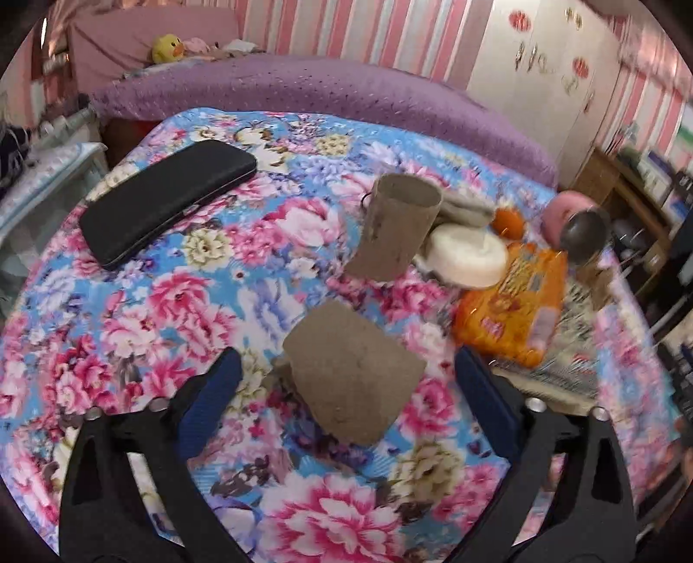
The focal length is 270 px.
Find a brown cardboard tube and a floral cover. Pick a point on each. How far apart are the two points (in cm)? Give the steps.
Brown cardboard tube: at (395, 241), depth ≈ 13.8 cm
Floral cover: at (239, 270), depth ≈ 14.5 cm
Gap across the image ≈ 8.8 cm
Depth gap = 14.5 - 13.8 = 0.7 cm
Straight-line distance = √(gap across the image² + depth gap²) = √(8.8² + 0.7²) = 8.8 cm
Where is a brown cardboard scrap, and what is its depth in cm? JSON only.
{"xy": [352, 374], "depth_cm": 9.6}
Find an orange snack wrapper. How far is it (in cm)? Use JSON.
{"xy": [511, 319], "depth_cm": 12.6}
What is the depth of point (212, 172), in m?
0.182
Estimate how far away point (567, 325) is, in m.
0.135
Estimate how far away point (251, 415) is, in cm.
9.9
